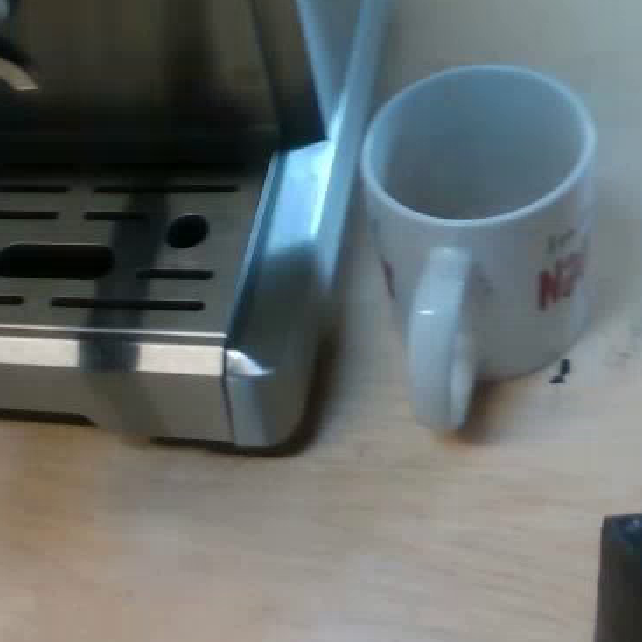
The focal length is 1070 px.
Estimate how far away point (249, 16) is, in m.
0.42
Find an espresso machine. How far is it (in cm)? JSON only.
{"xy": [91, 193], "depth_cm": 46.8}
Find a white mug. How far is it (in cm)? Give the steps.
Pixel: (481, 153)
Endpoints: (457, 68), (529, 371)
Span in pixels = sqrt((529 - 457)**2 + (371 - 68)**2) = 311 px
True span ~ 12.1 cm
Distance = focal length * true span / span in pixels = 1070 * 12.1 / 311 = 41.6 cm
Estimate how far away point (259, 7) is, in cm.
41.7
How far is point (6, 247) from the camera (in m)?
0.46
